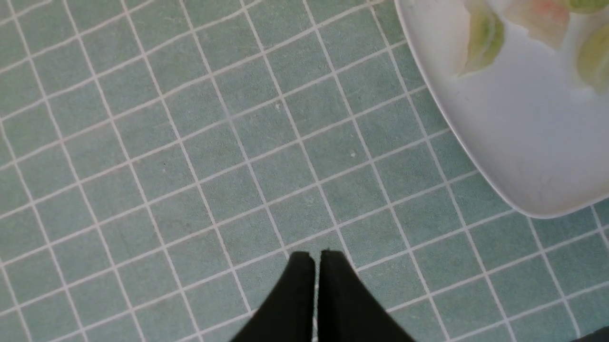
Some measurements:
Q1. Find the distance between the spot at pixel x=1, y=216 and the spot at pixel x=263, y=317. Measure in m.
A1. I get 0.389m.

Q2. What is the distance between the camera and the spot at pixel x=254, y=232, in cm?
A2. Approximately 35.7cm.

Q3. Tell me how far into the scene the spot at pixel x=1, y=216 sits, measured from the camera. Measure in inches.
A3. Roughly 14.7in.

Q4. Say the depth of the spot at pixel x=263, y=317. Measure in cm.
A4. I'd say 8.2cm.

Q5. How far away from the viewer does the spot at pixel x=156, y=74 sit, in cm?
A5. It's about 36.4cm away.

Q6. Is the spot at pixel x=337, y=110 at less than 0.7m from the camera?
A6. yes

